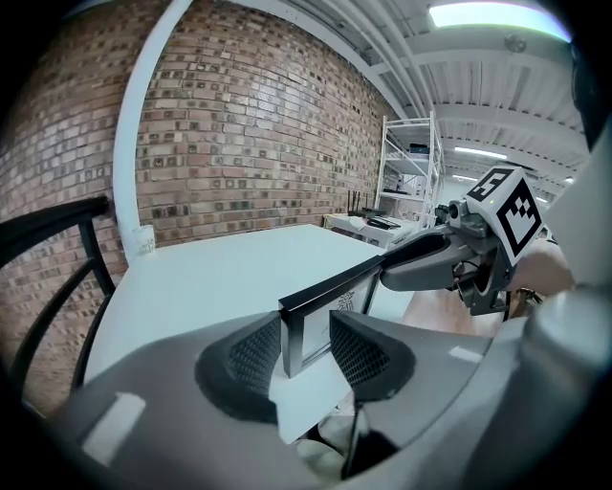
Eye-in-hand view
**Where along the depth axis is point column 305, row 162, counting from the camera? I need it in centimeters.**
94.2 cm

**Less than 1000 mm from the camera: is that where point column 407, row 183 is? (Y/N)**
N

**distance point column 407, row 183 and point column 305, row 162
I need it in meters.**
2.339 m

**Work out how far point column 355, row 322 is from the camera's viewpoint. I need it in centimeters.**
8.9 cm

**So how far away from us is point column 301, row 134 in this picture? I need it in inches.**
33.5 in

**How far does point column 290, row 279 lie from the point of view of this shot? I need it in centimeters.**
30.4 cm

